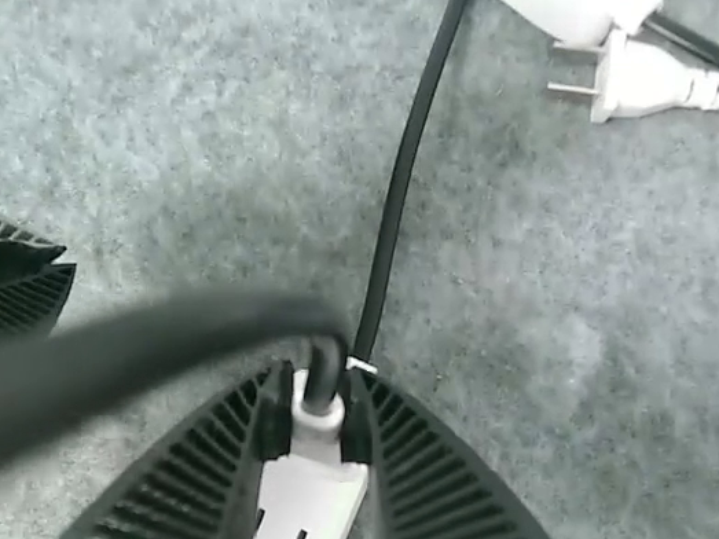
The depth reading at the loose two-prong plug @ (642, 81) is 170 mm.
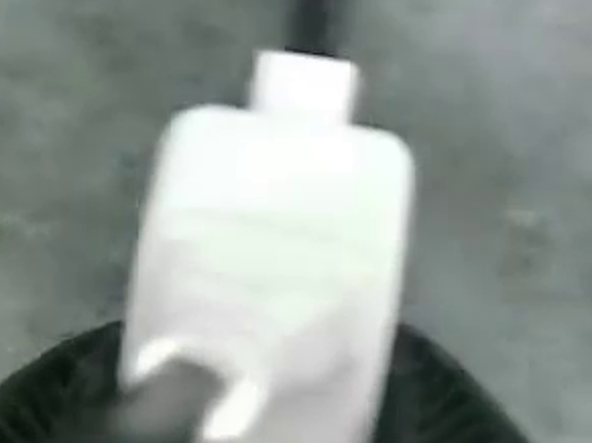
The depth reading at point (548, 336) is 127 mm.
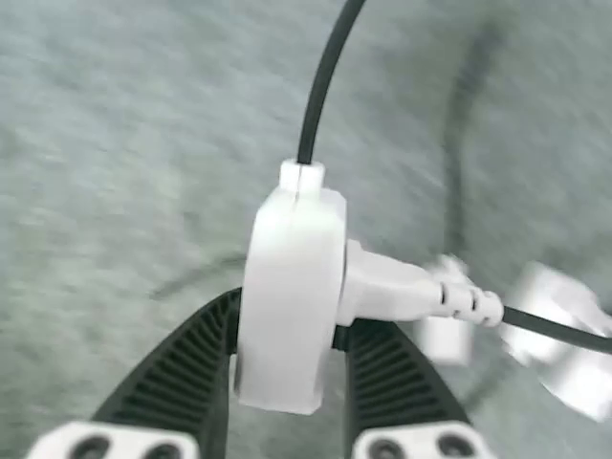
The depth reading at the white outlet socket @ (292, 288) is 103 mm.
